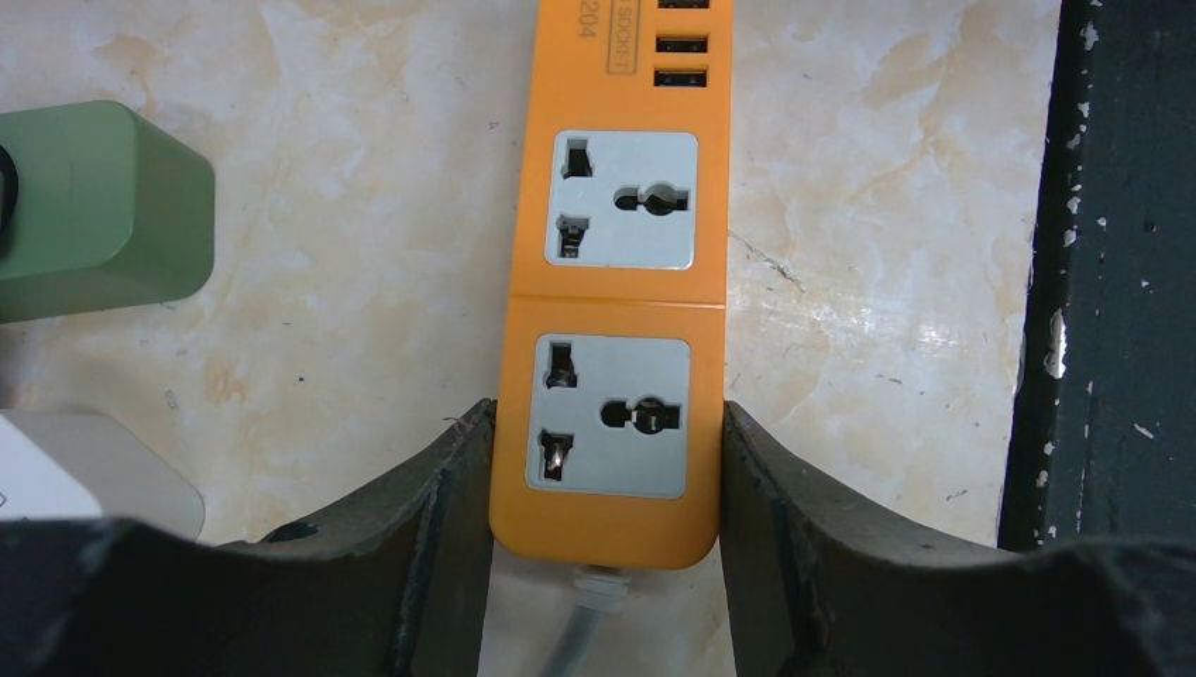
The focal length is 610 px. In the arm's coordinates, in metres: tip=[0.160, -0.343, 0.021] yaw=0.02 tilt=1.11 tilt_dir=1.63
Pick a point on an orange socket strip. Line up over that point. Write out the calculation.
Orange socket strip: pixel (633, 55)
Spot straight below the gripper: (607, 417)
Gap right in the image: about 0.008 m
Gap up in the image: about 0.085 m
Image right, in the arm's axes = (cos(yaw), sin(yaw)) = (cos(0.02), sin(0.02)) = (1.000, 0.020)
Image up, in the arm's axes = (-sin(yaw), cos(yaw)) = (-0.020, 1.000)
Move = gap right * image right + gap up * image up = 0.008 * (1.000, 0.020) + 0.085 * (-0.020, 1.000) = (0.006, 0.085) m
Target = tip + move = (0.160, -0.343) + (0.006, 0.085) = (0.166, -0.258) m
Distance to move = sqrt(0.006^2 + 0.085^2) = 0.085 m
Lined up before moving (within 0.02 m)? 0.085 >= 0.02, so no
